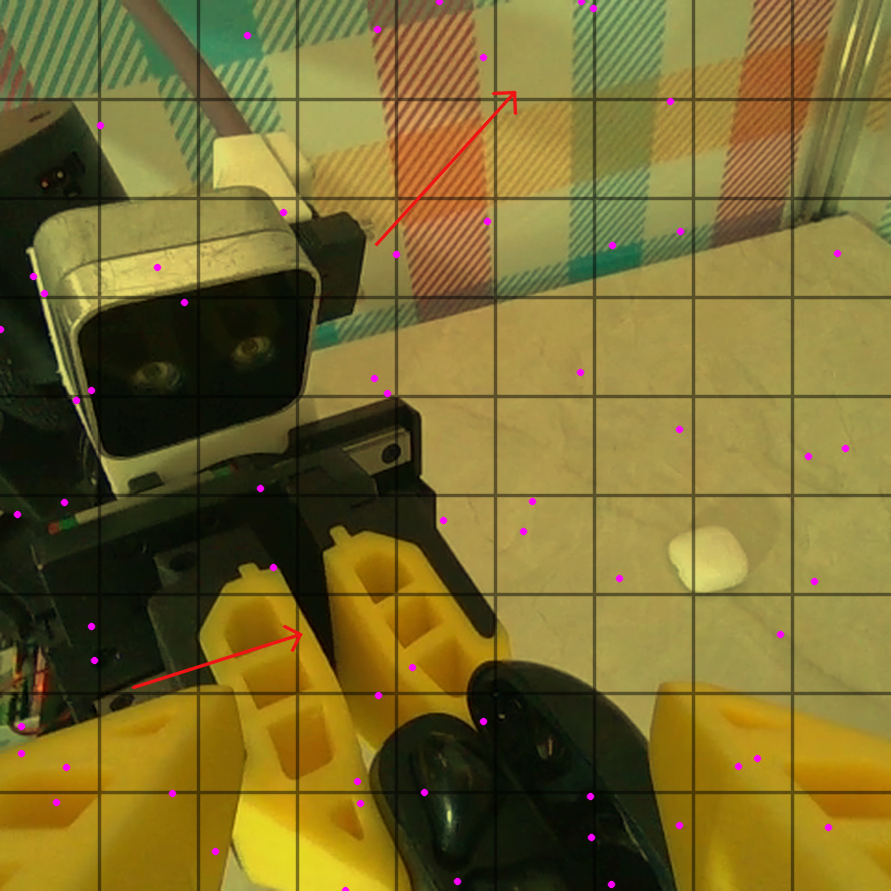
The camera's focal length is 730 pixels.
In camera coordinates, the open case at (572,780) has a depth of 11.3 cm.
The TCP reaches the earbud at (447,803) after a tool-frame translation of 0.1 cm to the right, 2.7 cm down and 0.9 cm forward.
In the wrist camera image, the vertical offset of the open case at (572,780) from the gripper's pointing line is 2.4 cm down.
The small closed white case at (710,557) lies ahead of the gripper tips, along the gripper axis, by 32.8 cm.
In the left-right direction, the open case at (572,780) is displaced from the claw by 2.0 cm to the right.
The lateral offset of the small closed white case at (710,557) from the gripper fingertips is 17.8 cm to the right.
